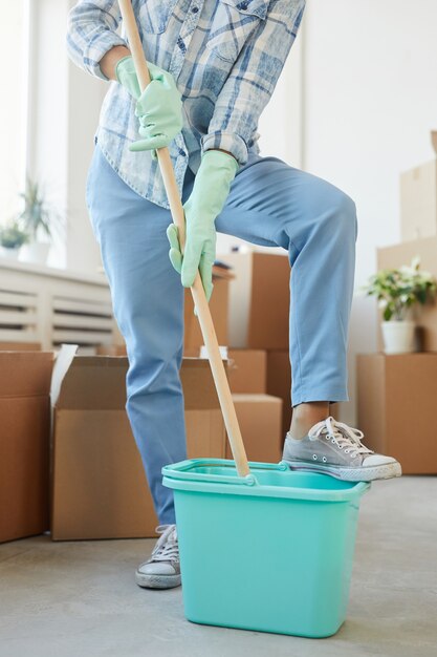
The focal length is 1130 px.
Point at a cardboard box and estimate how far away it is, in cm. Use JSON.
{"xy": [112, 448], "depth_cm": 283.7}
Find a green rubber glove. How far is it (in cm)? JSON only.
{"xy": [202, 219], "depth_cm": 225.7}
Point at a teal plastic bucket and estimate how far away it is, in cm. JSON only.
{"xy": [265, 545], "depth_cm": 207.2}
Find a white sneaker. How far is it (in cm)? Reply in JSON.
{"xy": [339, 453], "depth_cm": 213.0}
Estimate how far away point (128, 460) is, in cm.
284.5
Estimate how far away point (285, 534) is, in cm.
205.9
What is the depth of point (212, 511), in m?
2.099
